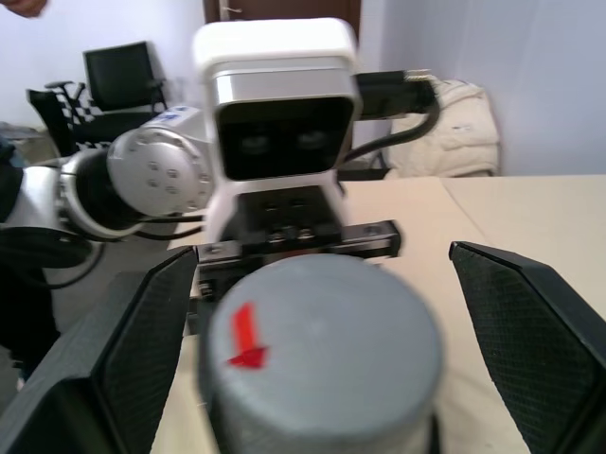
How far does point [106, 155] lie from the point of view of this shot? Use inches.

9.6

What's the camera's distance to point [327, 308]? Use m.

0.079

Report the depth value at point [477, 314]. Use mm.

88

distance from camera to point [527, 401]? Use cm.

7.0

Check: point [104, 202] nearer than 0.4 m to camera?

yes

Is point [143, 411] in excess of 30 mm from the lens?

yes

